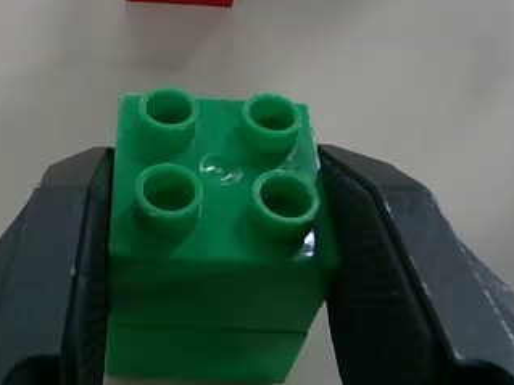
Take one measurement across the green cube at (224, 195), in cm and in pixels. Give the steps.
True span ≈ 3.6 cm
Edges: (219, 328), (229, 101)
Span in the image = √((229 − 219)² + (328 − 101)²) = 227 px
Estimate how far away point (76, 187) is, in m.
0.083
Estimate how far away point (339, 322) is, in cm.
8.7
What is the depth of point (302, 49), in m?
0.177
